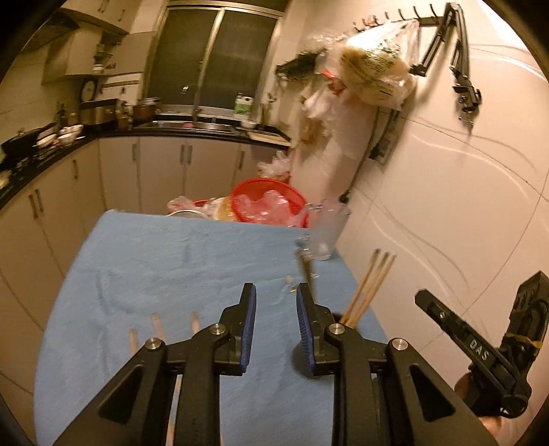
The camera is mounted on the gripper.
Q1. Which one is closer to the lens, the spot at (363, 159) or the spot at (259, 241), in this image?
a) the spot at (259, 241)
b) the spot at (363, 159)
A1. a

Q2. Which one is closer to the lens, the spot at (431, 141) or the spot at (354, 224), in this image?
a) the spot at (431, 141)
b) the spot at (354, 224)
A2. a

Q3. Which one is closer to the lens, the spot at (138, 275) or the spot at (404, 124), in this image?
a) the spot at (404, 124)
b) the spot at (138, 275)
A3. b

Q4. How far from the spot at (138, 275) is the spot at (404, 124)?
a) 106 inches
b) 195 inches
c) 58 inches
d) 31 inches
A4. d

